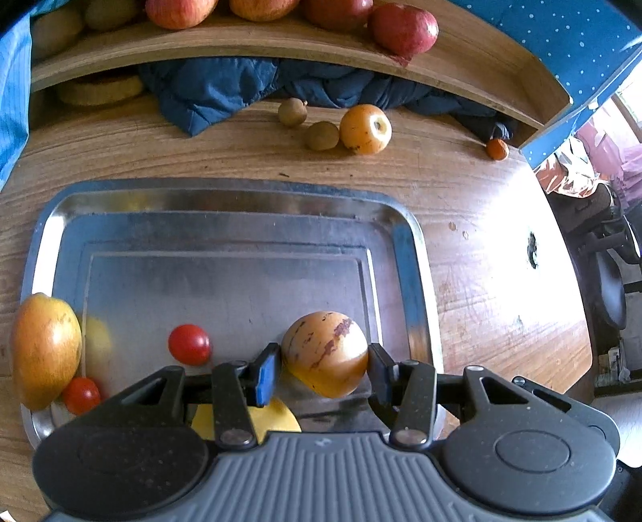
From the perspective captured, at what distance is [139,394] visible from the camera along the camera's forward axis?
71mm

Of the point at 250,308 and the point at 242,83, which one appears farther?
the point at 242,83

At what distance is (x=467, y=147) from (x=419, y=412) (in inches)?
14.22

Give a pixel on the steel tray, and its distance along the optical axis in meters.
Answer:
[403, 257], 0.232 meters

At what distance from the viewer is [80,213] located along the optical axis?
165mm

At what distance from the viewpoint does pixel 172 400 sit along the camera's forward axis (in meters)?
0.069

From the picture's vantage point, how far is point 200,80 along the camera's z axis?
0.192 meters

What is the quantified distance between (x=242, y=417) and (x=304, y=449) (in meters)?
0.020

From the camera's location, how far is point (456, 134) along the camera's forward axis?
0.325m

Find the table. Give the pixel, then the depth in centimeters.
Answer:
[481, 225], 28.2 centimeters

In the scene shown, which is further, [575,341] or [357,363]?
[575,341]

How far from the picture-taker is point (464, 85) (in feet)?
0.858

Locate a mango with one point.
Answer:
[44, 349]

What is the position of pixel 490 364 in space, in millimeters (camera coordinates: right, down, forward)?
(153, 79, 235)

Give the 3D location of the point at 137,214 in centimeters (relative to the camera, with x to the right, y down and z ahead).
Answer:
(-13.4, -4.6, 18.1)

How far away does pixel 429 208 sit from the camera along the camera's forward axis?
0.872 feet

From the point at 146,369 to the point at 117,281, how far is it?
6.2cm

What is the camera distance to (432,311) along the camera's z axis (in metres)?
0.216

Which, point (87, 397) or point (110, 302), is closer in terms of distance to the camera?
point (87, 397)

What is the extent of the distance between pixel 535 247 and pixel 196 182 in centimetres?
38.0

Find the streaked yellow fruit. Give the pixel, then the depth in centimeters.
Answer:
(324, 353), 13.3 centimeters
